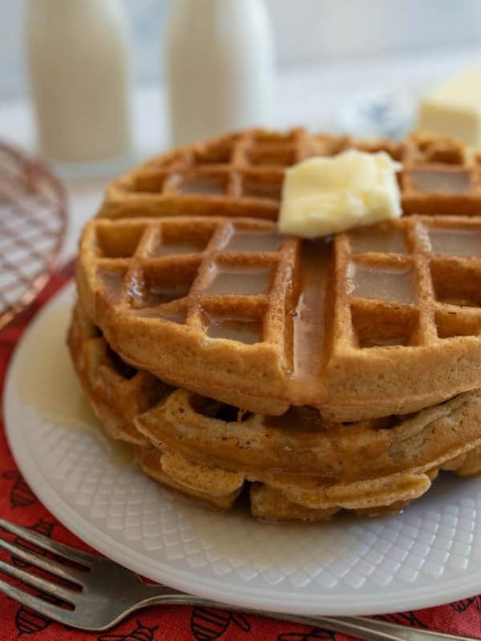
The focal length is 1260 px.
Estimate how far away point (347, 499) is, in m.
0.390
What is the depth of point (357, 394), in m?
0.383
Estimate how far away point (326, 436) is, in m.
0.393
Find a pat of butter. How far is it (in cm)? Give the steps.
Location: (339, 193)
Opposite edges: (281, 209), (395, 179)
Size in the image = √((395 − 281)² + (209 − 179)²) = 118 px
True size ≈ 4.2 cm
Depth = focal length × true size / size in the image = 1260 × 4.2 / 118 = 44.8 cm
